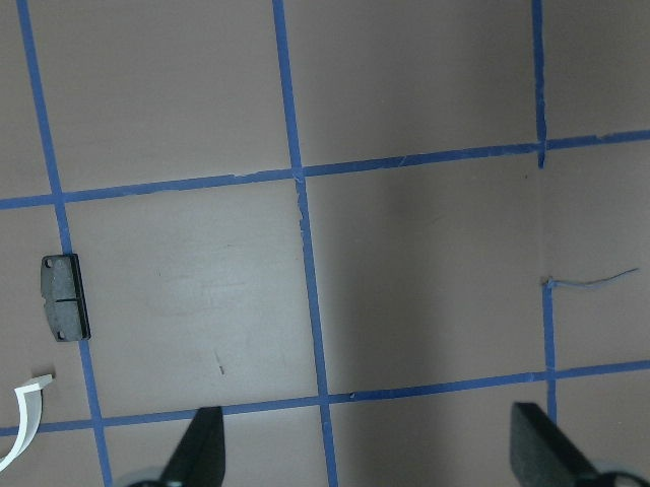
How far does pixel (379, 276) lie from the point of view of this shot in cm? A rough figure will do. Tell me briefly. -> Its depth is about 48 cm.
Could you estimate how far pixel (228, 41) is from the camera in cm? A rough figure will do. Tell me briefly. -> 45 cm.
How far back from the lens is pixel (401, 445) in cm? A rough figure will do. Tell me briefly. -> Its depth is about 51 cm.
